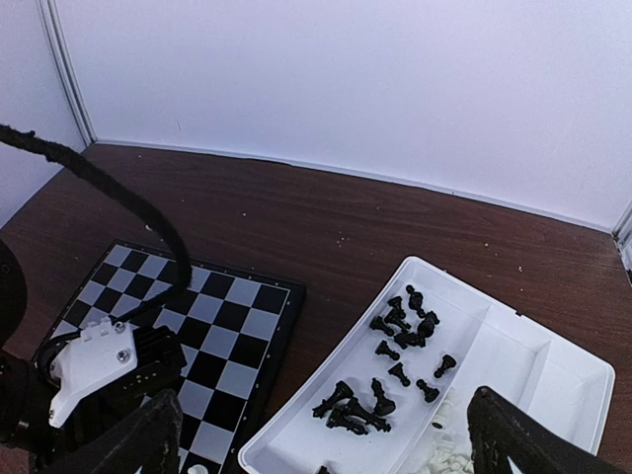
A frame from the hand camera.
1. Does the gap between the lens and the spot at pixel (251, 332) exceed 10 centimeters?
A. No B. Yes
B. Yes
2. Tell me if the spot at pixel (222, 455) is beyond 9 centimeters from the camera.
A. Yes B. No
A. Yes
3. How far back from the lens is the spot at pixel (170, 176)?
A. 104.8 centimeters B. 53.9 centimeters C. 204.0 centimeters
B. 53.9 centimeters
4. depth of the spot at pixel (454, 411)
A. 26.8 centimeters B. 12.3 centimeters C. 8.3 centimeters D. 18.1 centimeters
A. 26.8 centimeters
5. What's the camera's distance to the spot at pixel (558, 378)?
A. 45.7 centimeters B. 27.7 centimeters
B. 27.7 centimeters
